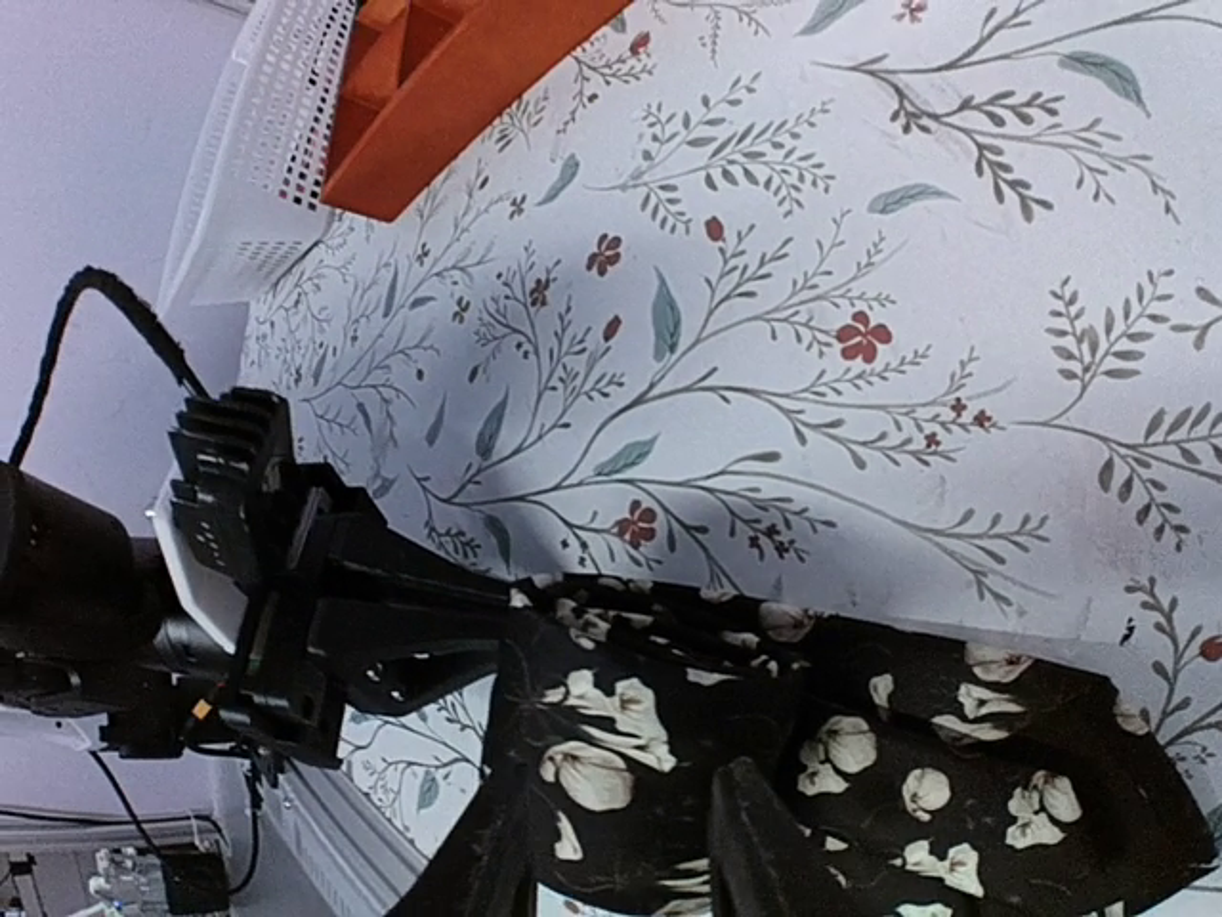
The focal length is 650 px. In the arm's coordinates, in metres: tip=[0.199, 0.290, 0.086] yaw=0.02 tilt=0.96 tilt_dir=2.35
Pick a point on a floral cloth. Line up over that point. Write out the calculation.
Floral cloth: at (650, 736)
Spot straight below the gripper: (781, 729)
Offset right in the image ≈ -0.018 m
Offset up in the image ≈ 0.000 m
Image right, in the arm's axes = (cos(yaw), sin(yaw)) = (cos(0.02), sin(0.02)) = (1.000, 0.020)
Image up, in the arm's axes = (-sin(yaw), cos(yaw)) = (-0.020, 1.000)
Move = offset right · image right + offset up · image up = -0.018 · (1.000, 0.020) + 0.000 · (-0.020, 1.000) = (-0.018, 0.000) m
Target = tip + move = (0.199, 0.290) + (-0.018, 0.000) = (0.181, 0.290) m
Distance to move = √((-0.018)² + 0.000²) = 0.018 m
Lined up before moving (within 0.02 m)? 0.018 < 0.02, so yes
